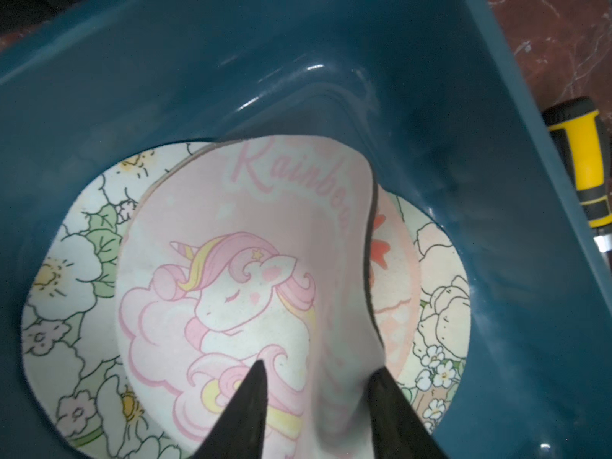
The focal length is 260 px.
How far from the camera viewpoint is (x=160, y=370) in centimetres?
14.4

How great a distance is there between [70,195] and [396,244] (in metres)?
0.178

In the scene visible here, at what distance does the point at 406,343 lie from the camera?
159mm

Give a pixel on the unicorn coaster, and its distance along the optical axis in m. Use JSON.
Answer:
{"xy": [225, 278], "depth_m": 0.143}

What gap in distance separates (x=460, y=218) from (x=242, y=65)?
14.5 centimetres

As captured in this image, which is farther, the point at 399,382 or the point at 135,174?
the point at 399,382

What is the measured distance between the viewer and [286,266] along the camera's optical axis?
0.142m

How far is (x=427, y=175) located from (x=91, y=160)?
0.587ft

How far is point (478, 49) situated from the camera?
91mm

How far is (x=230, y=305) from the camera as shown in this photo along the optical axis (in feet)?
0.471

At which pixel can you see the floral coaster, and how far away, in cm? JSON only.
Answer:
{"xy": [74, 278], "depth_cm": 14.3}

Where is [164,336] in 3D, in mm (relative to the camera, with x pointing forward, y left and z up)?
(144, 76, -54)

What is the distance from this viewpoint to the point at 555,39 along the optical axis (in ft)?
0.540

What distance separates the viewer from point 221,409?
14.9 cm

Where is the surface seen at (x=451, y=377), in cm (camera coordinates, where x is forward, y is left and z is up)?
(17.2, -9.9, -9.3)

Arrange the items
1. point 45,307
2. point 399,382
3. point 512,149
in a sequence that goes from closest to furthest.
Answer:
point 512,149 → point 45,307 → point 399,382

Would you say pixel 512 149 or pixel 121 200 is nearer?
pixel 512 149

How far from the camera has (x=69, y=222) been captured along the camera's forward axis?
0.465 ft

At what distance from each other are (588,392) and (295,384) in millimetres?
159
